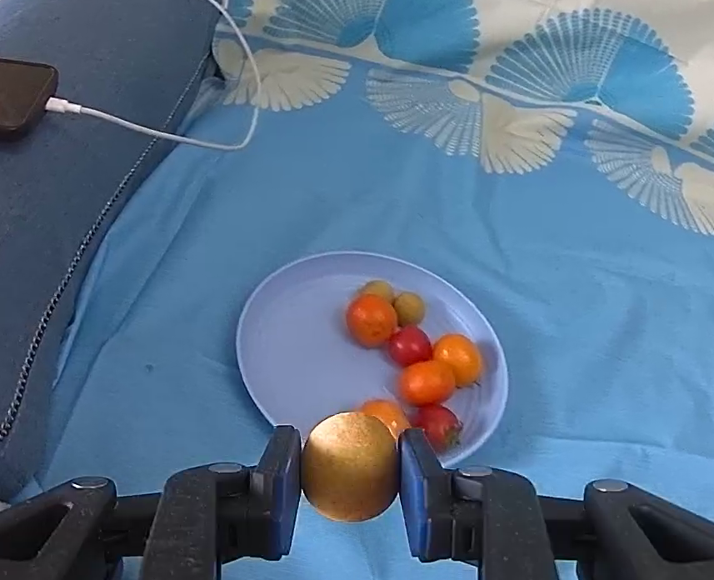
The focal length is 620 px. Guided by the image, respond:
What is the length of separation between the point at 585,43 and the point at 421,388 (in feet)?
1.755

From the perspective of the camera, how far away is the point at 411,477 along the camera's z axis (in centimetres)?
11.6

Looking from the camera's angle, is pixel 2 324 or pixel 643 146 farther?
pixel 643 146

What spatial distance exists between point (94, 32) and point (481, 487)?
49.1cm

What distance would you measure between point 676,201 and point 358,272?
1.512 ft

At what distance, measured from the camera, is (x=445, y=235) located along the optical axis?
1.884ft

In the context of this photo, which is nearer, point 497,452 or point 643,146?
point 497,452

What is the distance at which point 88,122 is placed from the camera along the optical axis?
15.92 inches

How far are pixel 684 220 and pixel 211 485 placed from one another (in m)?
0.735

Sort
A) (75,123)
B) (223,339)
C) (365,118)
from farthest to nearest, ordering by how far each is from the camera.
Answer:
(365,118) > (223,339) > (75,123)

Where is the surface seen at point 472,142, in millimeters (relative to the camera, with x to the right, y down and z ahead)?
(130, -165, 675)

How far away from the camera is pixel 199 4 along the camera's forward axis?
597 millimetres

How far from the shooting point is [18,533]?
0.251ft

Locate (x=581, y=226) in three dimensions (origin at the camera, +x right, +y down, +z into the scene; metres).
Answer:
(0.241, -0.068, 0.632)

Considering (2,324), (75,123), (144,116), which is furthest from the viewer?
(144,116)

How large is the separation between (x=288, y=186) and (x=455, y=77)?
0.304 m

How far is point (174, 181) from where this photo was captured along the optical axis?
0.549 m

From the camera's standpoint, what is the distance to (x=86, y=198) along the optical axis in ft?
1.394

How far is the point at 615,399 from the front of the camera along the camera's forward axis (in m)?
0.477

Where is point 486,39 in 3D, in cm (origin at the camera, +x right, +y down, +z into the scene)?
(16.2, -31.3, 71.9)

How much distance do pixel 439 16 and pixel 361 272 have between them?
0.397m

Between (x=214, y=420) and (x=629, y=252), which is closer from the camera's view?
(x=214, y=420)

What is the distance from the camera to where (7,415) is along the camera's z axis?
31.7 centimetres
